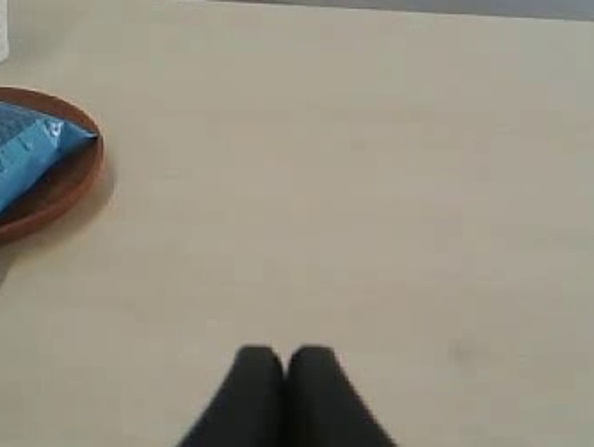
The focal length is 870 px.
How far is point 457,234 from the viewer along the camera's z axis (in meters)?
0.451

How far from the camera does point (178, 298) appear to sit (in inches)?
15.79

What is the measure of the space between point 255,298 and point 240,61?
0.241m

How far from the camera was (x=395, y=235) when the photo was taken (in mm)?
447

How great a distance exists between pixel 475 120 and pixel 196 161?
0.178 metres

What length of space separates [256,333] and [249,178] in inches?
4.79

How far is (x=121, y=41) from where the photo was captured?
24.19 inches

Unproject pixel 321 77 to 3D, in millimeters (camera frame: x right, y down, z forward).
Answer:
(16, -97, 581)

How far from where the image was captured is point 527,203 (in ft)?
1.563

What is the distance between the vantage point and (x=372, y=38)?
63.6cm

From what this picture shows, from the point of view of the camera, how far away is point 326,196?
18.57 inches

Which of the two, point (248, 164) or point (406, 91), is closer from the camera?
point (248, 164)

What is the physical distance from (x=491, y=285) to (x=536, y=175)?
107 millimetres

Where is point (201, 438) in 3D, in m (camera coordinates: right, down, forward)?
(-0.010, 0.022, 0.089)

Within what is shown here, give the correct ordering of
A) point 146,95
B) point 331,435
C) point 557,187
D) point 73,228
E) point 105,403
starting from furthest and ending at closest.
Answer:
point 146,95 > point 557,187 > point 73,228 > point 105,403 > point 331,435

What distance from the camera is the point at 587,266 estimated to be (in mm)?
435

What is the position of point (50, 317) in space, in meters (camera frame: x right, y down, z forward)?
(-0.109, 0.042, 0.386)

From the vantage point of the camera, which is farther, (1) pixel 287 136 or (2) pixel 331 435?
(1) pixel 287 136

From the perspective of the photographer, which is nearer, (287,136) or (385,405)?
(385,405)

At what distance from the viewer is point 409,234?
44.9 centimetres

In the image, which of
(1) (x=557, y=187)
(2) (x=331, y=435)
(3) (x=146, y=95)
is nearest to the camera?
(2) (x=331, y=435)

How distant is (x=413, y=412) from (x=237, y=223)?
0.468 ft

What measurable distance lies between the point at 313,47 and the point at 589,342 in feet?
1.012
